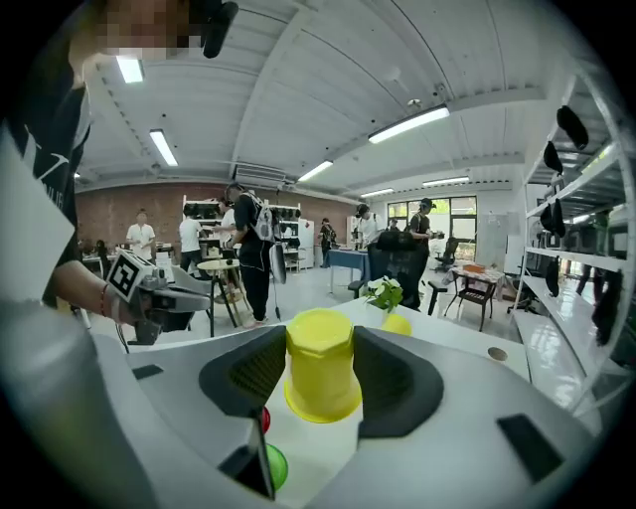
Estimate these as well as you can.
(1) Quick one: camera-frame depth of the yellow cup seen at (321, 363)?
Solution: 8.3 centimetres
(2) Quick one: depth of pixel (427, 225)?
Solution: 230.4 centimetres
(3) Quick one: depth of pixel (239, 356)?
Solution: 6.3 centimetres
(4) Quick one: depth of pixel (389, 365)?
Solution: 6.3 centimetres
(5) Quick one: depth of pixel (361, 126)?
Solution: 201.7 centimetres
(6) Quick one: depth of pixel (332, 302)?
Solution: 230.9 centimetres
